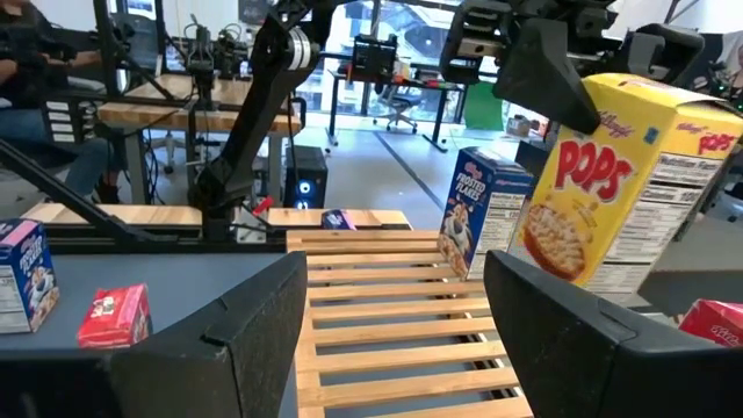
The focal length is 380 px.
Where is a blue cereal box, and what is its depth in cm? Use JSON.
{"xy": [491, 181], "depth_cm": 34.8}
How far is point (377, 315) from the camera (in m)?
0.328
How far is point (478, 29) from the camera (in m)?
0.252
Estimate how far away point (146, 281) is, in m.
0.575
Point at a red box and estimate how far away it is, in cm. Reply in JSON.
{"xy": [117, 324], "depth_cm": 33.9}
